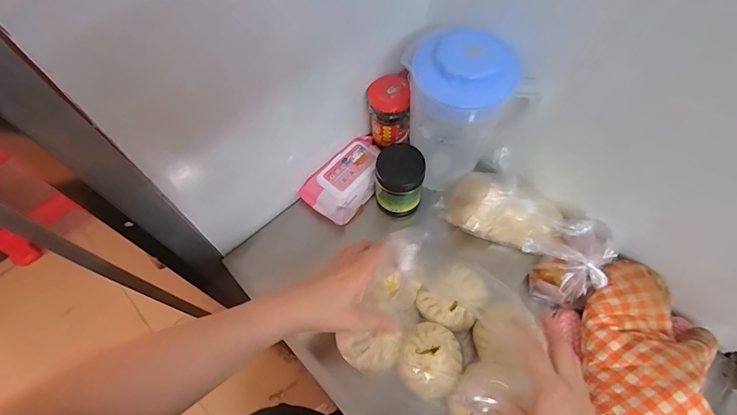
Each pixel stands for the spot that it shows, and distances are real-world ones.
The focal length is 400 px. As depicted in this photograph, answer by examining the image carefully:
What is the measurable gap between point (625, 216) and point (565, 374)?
0.936ft

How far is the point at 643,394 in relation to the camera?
1.390 feet

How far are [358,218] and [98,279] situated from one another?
147.6cm

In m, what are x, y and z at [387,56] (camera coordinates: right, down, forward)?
(0.027, -0.213, 0.558)

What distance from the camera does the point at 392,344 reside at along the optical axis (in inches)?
19.44

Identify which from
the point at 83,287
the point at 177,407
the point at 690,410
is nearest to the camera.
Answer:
the point at 177,407

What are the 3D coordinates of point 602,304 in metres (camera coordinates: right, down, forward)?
(0.300, 0.123, 0.507)

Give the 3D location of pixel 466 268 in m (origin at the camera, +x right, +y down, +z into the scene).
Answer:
(0.132, 0.083, 0.537)

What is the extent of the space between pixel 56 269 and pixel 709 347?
6.303 feet

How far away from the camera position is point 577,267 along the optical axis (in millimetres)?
518

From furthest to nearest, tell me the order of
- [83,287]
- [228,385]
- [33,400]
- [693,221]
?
1. [83,287]
2. [228,385]
3. [693,221]
4. [33,400]

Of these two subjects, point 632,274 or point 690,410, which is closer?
point 690,410

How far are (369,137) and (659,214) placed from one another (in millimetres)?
429

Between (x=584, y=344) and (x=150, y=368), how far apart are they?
482mm

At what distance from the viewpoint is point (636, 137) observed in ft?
1.83

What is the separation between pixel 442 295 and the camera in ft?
1.70

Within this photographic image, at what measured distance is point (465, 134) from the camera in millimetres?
592

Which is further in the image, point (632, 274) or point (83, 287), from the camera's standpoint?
point (83, 287)

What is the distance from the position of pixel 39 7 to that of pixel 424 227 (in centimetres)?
53.7

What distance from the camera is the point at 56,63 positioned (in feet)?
0.94

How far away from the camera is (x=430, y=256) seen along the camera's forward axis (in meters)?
0.66

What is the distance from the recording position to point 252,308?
39.5cm

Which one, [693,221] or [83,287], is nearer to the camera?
[693,221]
